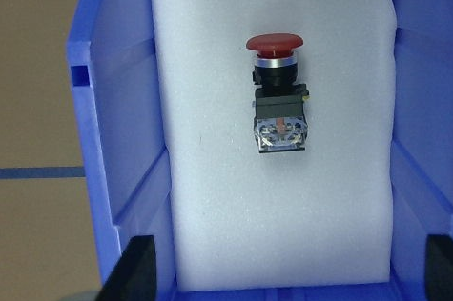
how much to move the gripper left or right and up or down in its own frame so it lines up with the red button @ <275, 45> 0.4 centimeters left / 6.9 centimeters up
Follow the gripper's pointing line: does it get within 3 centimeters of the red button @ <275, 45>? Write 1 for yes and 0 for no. 0
